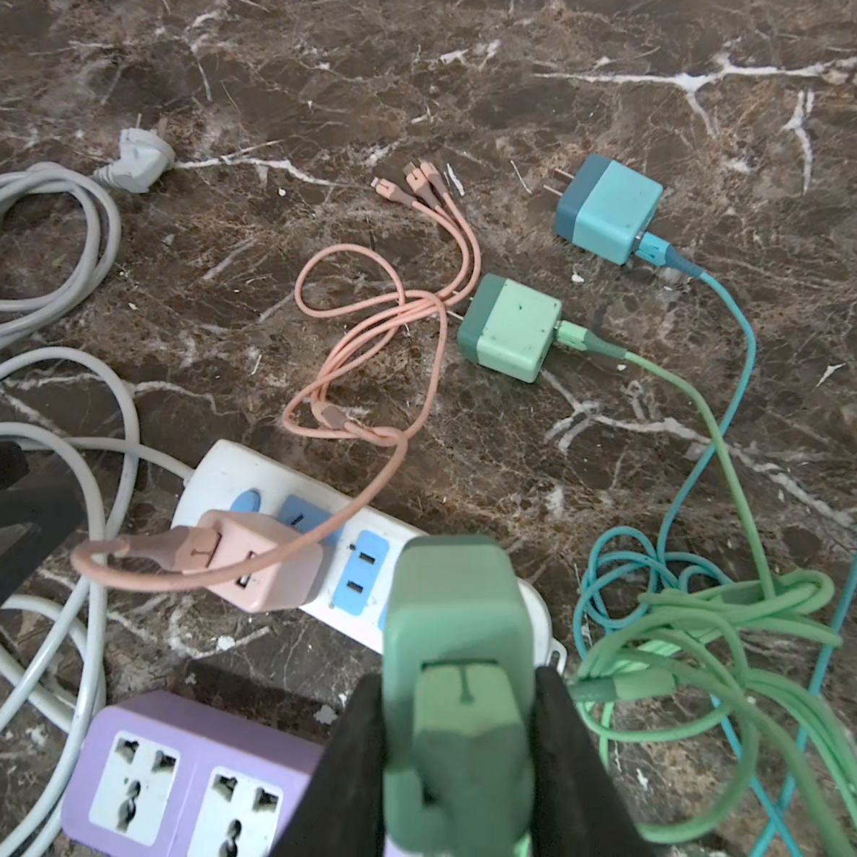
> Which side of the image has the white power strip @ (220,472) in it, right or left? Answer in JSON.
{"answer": "left"}
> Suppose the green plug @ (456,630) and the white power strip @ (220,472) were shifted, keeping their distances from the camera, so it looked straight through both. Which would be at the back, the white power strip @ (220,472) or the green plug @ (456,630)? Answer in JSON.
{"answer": "the white power strip"}
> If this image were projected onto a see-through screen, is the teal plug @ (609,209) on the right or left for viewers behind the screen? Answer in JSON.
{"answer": "left"}
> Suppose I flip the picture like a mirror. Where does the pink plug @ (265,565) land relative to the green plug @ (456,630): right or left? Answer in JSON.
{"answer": "right"}
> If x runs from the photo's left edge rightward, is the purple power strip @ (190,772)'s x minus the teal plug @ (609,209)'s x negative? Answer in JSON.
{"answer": "yes"}
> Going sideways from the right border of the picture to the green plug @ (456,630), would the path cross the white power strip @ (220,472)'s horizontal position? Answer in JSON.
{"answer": "no"}
